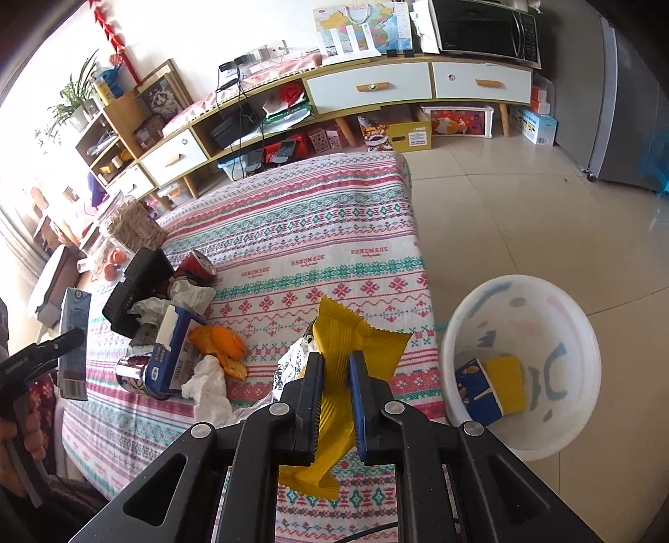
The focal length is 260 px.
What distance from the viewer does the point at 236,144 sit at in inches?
36.98

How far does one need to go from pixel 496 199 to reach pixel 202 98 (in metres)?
1.300

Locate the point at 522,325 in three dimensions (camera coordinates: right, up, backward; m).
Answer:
(0.239, -0.040, -0.267)

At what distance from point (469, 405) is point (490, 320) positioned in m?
0.117

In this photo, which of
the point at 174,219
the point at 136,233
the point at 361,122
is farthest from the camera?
the point at 361,122

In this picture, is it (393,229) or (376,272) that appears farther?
(393,229)

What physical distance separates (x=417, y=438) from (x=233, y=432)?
5.6 centimetres

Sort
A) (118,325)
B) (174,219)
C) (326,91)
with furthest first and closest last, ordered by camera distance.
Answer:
(326,91) → (174,219) → (118,325)

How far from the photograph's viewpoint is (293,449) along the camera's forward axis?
6.2 cm

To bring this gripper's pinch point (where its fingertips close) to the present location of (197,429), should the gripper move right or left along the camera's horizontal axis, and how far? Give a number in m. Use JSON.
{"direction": "left", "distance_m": 0.043}

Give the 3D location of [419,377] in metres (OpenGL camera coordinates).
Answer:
(0.069, -0.069, -0.198)

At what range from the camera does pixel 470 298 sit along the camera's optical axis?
225 millimetres

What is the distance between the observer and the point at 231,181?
115.8 centimetres

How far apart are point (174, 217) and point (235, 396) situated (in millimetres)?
426

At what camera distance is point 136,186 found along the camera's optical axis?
3.294 feet

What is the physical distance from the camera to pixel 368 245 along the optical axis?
0.283 m

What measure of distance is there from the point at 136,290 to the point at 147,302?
0.064 ft

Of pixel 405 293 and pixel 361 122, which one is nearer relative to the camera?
pixel 405 293

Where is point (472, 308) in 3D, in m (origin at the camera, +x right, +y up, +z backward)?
(0.132, -0.014, -0.225)

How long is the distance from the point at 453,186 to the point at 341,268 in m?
0.691

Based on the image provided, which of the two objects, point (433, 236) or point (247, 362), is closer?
point (247, 362)

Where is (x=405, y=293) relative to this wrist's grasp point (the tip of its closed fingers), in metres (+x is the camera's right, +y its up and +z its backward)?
(0.066, 0.037, -0.113)

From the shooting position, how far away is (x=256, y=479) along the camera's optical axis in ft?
0.153

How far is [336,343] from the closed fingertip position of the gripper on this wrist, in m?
0.016

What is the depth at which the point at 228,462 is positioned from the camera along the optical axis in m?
0.060

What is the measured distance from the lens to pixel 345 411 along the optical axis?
0.370ft

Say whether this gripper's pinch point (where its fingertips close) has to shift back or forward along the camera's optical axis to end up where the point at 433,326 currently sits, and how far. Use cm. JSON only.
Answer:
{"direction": "forward", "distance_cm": 8.9}
